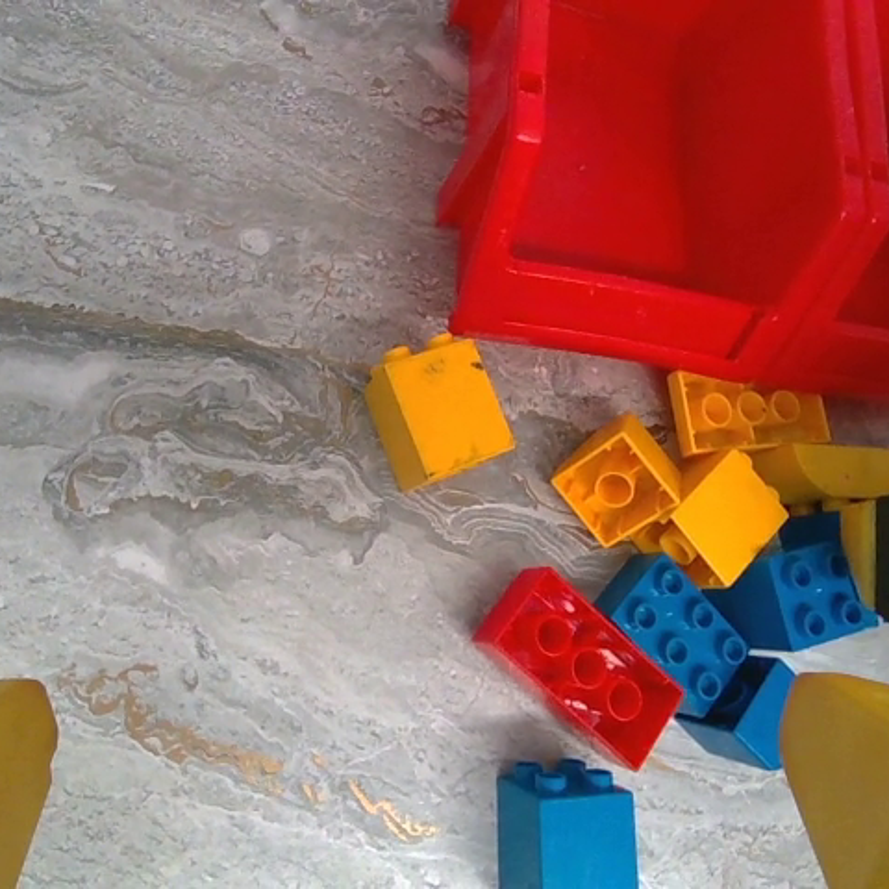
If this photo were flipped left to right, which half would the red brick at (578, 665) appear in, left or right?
left
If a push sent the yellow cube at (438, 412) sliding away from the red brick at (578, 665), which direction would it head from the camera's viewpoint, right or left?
left
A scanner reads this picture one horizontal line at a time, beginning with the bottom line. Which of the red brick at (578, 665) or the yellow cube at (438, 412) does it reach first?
the red brick
